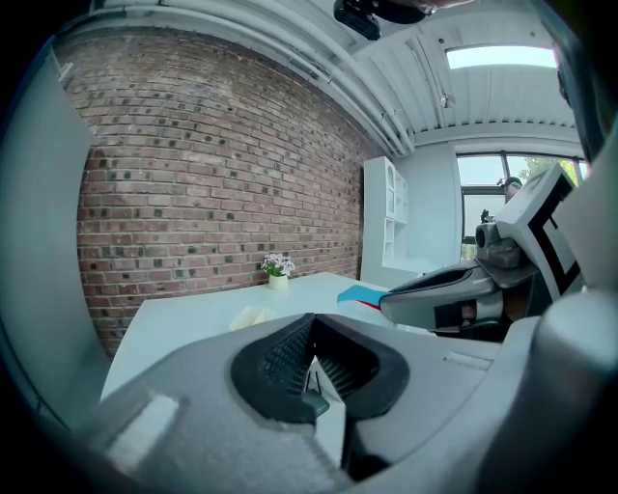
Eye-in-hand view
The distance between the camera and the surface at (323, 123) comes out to 1.08 m.
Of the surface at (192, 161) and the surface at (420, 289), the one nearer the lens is the surface at (420, 289).
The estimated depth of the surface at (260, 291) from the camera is 0.73 m.
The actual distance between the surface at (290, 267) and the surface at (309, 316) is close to 0.69 m.
